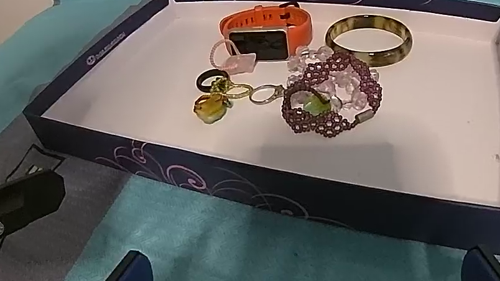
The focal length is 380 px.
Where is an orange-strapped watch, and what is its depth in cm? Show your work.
Position in the image: (270, 32)
Edges: (222, 36), (312, 29)
Apparent size = √((312 − 222)² + (36 − 29)²) = 90 px
Actual size ≈ 6.2 cm
Distance from the camera = focal length × actual size / apparent size = 380 × 6.2 / 90 = 26.2 cm
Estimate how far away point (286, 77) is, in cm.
24.4
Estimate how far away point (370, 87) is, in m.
0.218
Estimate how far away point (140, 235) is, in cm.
16.9
